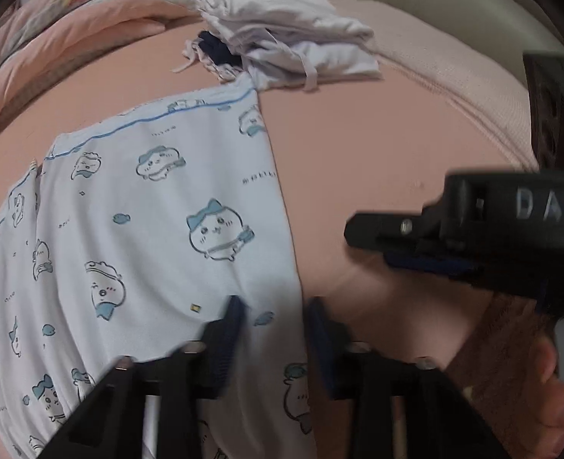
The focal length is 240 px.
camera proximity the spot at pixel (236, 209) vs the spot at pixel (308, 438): The spot at pixel (308, 438)
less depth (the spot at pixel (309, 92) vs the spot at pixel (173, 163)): The spot at pixel (173, 163)
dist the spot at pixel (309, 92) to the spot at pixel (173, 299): 22.6 cm
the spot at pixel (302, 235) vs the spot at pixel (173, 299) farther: The spot at pixel (302, 235)
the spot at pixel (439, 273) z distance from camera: 10.8 cm
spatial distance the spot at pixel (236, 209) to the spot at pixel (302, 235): 4.3 cm
